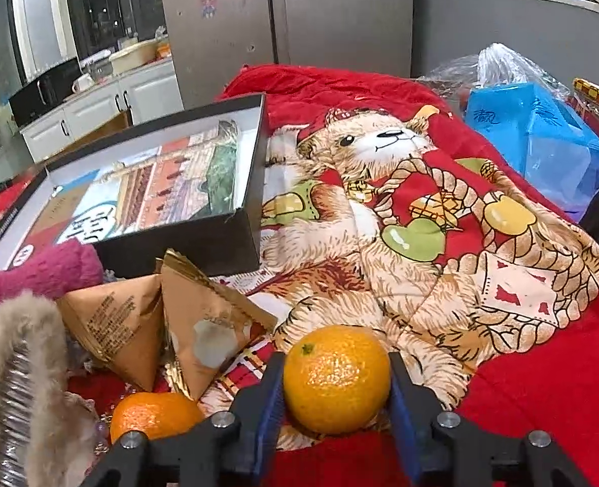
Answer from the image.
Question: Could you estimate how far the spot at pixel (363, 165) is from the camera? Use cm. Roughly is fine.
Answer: 22

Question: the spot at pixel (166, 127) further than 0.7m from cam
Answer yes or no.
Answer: No

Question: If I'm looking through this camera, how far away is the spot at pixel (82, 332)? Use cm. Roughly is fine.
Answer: 11

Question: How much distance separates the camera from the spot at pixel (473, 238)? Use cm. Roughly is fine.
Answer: 16

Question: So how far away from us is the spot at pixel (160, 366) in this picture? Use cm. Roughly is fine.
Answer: 13

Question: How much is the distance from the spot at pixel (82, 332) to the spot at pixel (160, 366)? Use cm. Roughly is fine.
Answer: 4

